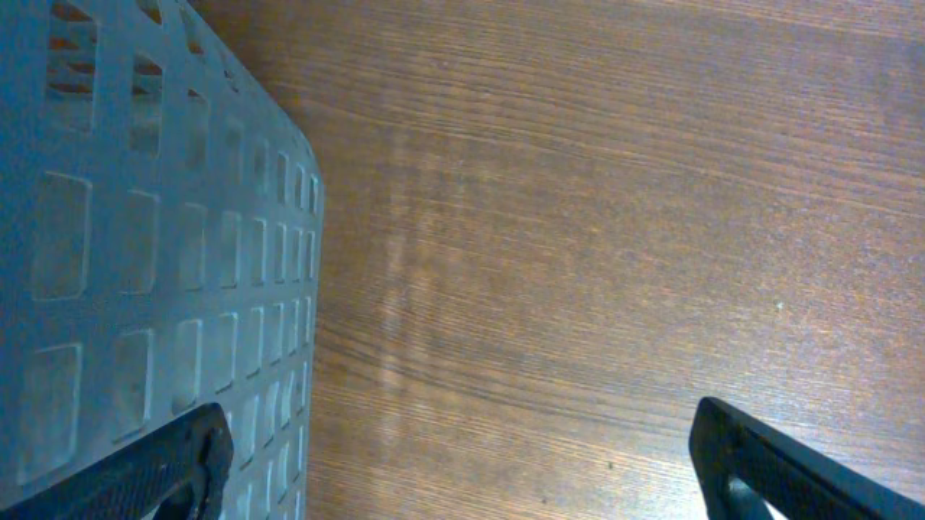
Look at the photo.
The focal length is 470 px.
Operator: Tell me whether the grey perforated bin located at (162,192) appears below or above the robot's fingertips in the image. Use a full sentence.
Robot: In the image, the grey perforated bin located at (162,192) is above the robot's fingertips.
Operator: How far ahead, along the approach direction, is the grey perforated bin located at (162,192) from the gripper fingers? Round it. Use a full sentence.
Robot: To be level with the grey perforated bin located at (162,192), the gripper must still advance 6 cm.
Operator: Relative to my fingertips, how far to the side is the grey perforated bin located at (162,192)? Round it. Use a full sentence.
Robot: The arm's lateral step to align the jaws with the grey perforated bin located at (162,192) is 8 cm to the left.
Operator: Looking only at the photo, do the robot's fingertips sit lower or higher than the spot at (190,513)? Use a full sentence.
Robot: The robot's fingertips are higher in the photo.
